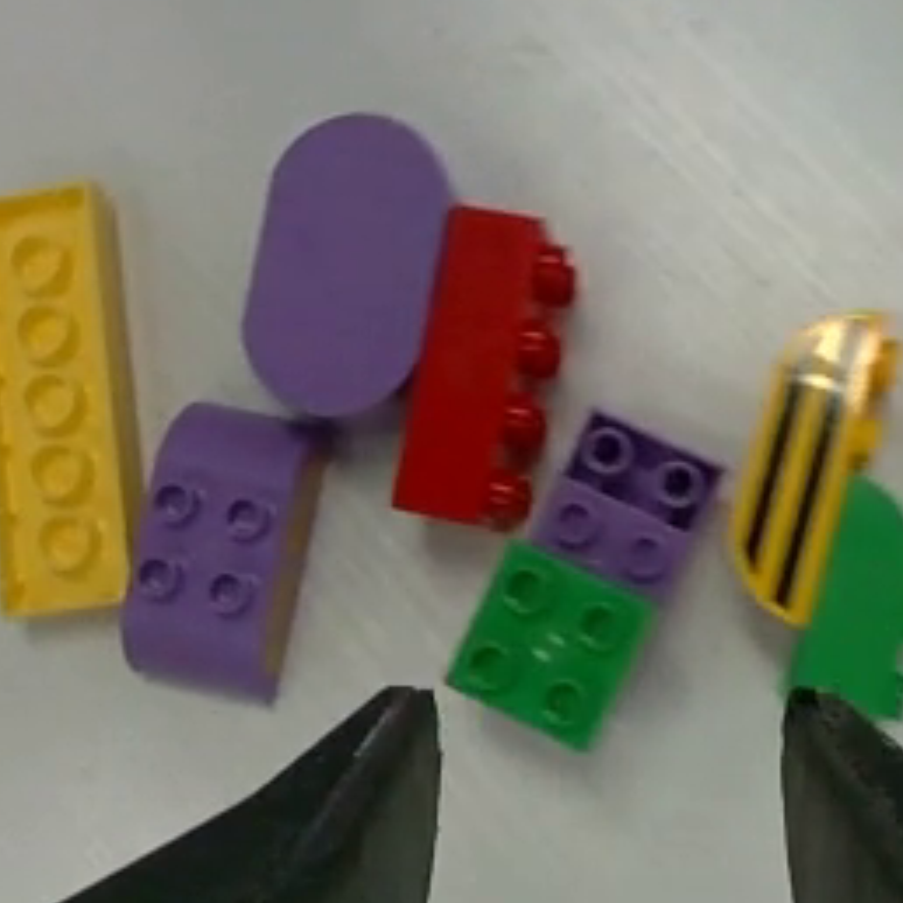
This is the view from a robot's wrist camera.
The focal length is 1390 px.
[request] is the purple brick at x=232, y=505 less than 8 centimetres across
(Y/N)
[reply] Y.
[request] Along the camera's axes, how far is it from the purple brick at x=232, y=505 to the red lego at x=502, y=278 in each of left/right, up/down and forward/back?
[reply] Right by 5.7 centimetres, up by 4.5 centimetres, back by 1.2 centimetres.
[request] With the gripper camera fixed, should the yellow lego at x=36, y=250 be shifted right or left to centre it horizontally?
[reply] Right.
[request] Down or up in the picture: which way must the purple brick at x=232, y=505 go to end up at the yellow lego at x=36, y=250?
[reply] Up.
